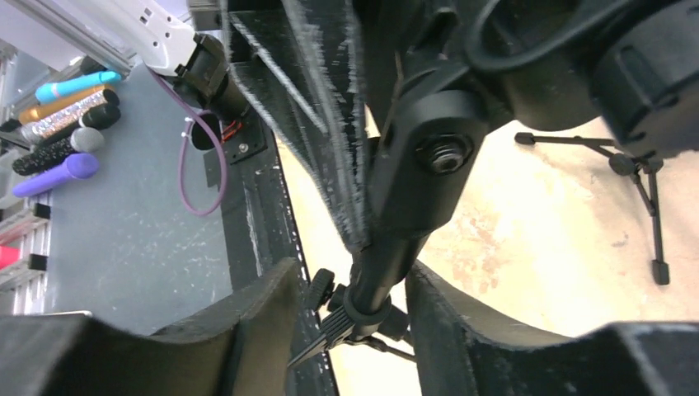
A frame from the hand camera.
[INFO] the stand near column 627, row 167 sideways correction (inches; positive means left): -9.7
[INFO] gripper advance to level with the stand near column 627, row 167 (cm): 15.9
